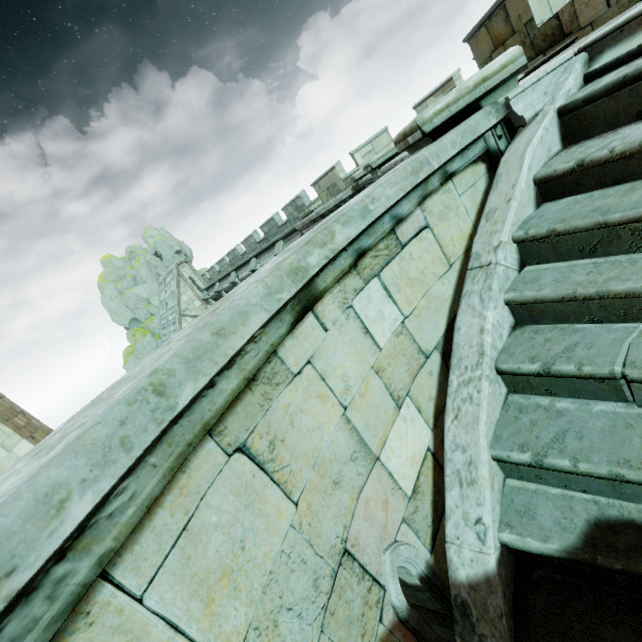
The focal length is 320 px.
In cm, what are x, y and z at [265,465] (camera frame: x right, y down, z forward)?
(-25, 65, 143)

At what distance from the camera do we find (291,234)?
1727 centimetres

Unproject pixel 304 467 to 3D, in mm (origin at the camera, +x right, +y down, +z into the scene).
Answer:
(-82, 728, 1591)

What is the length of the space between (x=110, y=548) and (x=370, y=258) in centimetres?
199

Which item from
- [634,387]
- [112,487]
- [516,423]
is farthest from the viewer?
[516,423]

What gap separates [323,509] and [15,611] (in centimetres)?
117

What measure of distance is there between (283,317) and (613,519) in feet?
6.51

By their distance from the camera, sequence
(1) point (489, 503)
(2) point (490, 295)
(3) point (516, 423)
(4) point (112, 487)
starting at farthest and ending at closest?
(2) point (490, 295), (3) point (516, 423), (1) point (489, 503), (4) point (112, 487)

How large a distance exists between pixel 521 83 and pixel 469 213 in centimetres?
364

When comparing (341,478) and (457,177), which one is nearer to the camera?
(341,478)

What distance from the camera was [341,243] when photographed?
1.95 metres

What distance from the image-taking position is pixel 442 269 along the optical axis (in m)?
2.70

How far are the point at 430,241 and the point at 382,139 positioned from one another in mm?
16644

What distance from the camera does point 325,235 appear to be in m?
1.89

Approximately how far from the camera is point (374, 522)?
185 centimetres

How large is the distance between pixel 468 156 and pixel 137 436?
120 inches

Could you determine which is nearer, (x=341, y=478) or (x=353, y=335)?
(x=341, y=478)

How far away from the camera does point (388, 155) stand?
221 inches

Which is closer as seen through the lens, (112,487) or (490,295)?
(112,487)

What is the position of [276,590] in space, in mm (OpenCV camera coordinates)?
(-179, 1081, 1288)

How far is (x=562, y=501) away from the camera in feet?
6.02

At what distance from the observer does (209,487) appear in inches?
47.9

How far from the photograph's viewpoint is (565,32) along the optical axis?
17.9 ft
